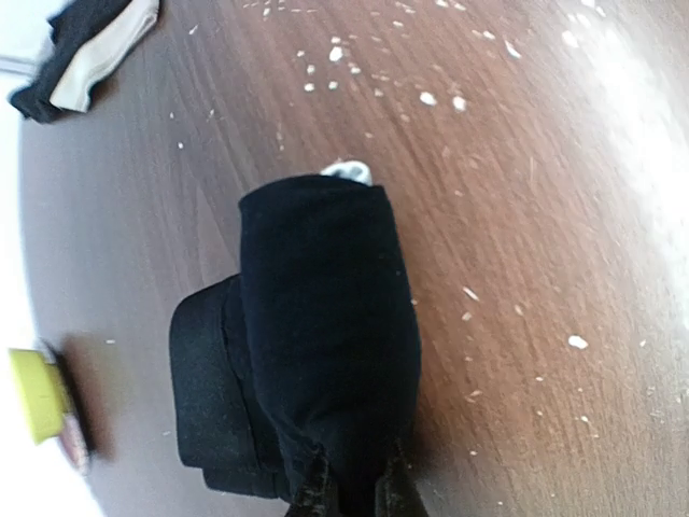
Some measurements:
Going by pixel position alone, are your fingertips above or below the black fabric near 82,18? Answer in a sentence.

In the photo, the fingertips are below the black fabric near 82,18.

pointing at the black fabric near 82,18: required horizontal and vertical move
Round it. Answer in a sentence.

To point right at the black fabric near 82,18, I need to shift 27 cm to the left and 22 cm up.

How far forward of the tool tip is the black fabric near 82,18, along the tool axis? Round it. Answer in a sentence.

The approach-axis offset between the TCP and the black fabric near 82,18 is 24 cm.

